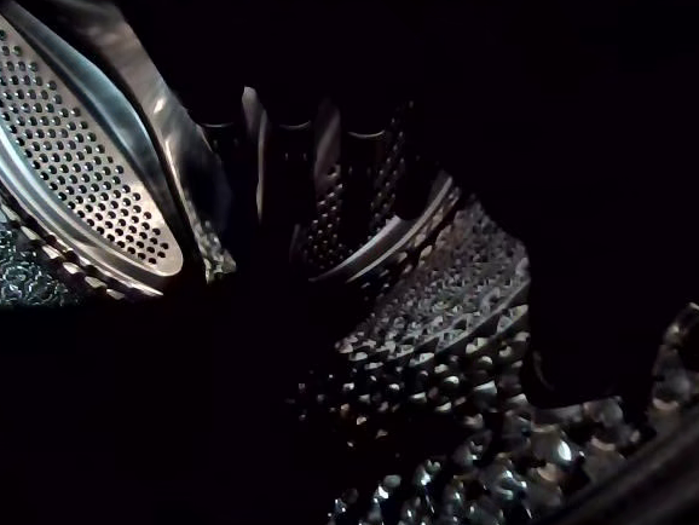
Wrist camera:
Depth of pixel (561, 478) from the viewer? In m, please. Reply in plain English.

The z-distance from the camera to pixel (561, 478) is 0.040 meters.

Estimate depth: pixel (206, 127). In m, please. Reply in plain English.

The distance between the lens and pixel (206, 127) is 0.110 meters.

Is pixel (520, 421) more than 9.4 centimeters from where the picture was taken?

no

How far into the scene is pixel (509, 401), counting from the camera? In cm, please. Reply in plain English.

Pixel (509, 401) appears at a camera distance of 5.7 centimeters.

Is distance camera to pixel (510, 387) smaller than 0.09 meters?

yes

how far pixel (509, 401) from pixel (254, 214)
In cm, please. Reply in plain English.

The distance from pixel (509, 401) to pixel (254, 214) is 6.5 centimeters.

